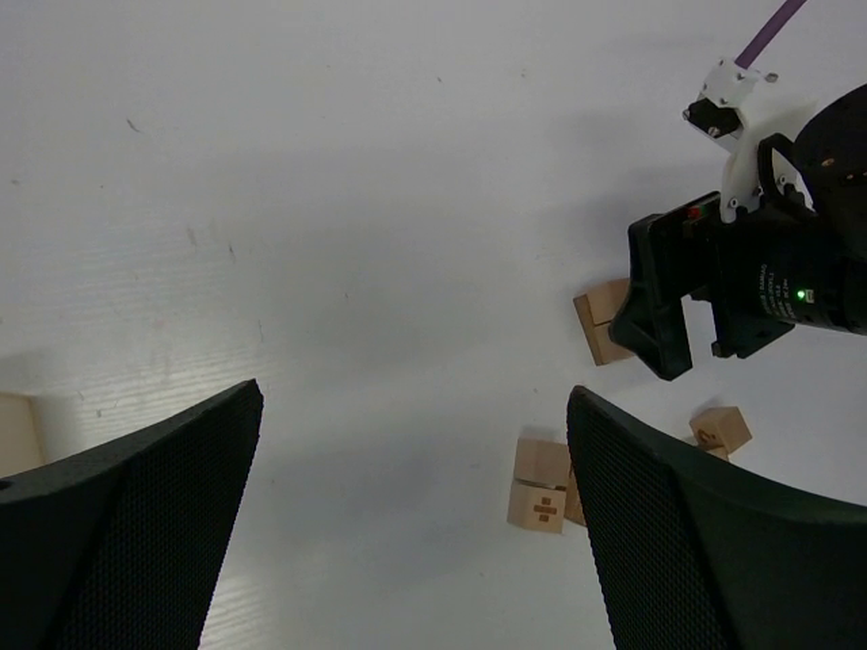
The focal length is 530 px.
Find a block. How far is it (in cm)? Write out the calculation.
Location: (721, 427)
Endpoints: (710, 409), (731, 452)
Apparent size = √((731 - 710)² + (452 - 409)²) = 48 px
Physical size ≈ 3.8 cm
Distance from the camera = focal length × physical size / apparent size = 530 × 3.8 / 48 = 42.0 cm
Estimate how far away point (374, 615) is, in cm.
35.6
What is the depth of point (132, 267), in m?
0.349
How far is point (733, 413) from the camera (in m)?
0.441
